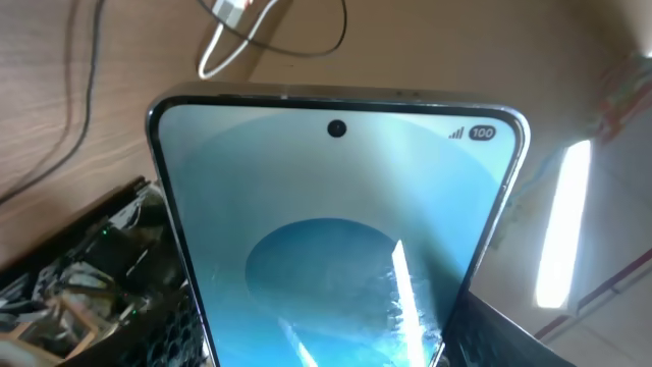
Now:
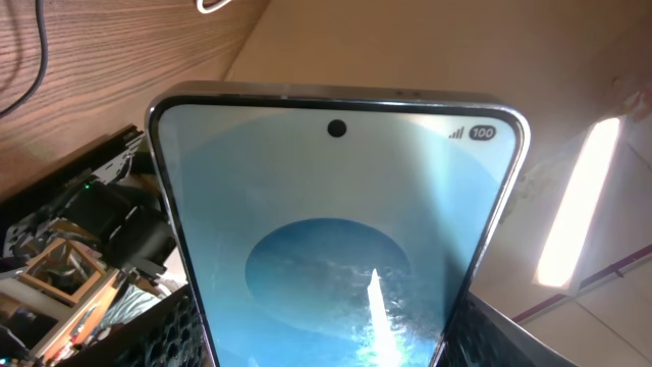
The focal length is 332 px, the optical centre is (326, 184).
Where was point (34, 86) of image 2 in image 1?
[76, 147]
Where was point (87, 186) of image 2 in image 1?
[104, 231]
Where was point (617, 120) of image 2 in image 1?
[588, 143]
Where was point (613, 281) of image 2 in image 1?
[613, 299]
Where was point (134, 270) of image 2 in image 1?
[147, 305]
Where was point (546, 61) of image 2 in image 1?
[504, 96]
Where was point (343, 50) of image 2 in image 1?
hidden
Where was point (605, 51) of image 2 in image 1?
[552, 85]
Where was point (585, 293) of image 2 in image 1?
[588, 313]
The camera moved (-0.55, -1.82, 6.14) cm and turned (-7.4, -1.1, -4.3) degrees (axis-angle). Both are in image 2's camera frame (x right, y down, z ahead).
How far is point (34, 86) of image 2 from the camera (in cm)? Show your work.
Match in image 1: (76, 147)
Lens distortion: small
Without the rotation = (76, 147) rotated by (7.4, 1.1, 4.3) degrees = (84, 85)
Parallax in x = 84 - 34 = 50 px
Pixels from centre = 84 - 326 = -242 px
Depth = (focal length · move right - pixels from centre · move ahead) / parallax = (332 · (-0.55) - (-242) · 6.14) / 50 = (-182.6 - (-1485.88)) / 50 = 1303.28 / 50 = 26.1 cm
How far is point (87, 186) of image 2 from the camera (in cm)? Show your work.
Match in image 1: (104, 231)
Lens distortion: small
Without the rotation = (104, 231) rotated by (7.4, 1.1, 4.3) degrees = (113, 171)
Parallax in x = 113 - 87 = 26 px
Pixels from centre = 113 - 326 = -213 px
Depth = (focal length · move right - pixels from centre · move ahead) / parallax = (332 · (-0.55) - (-213) · 6.14) / 26 = (-182.6 - (-1307.82)) / 26 = 1125.22 / 26 = 43.3 cm
